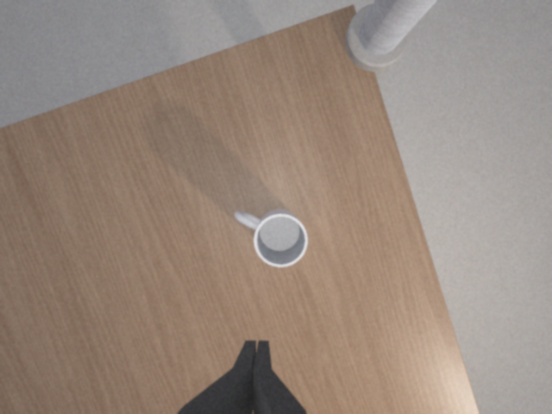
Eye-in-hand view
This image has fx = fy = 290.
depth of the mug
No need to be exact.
It's 0.45 metres away.
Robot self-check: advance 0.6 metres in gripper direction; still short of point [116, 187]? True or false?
False
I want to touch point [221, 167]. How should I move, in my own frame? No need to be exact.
Looks like 0.09 metres to the left, 0.11 metres up and 0.33 metres forward.
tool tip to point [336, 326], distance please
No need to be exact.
Looks like 0.39 metres.
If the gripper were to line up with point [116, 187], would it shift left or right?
Left, judging by the image.
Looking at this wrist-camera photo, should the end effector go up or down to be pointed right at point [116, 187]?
I'd say up.
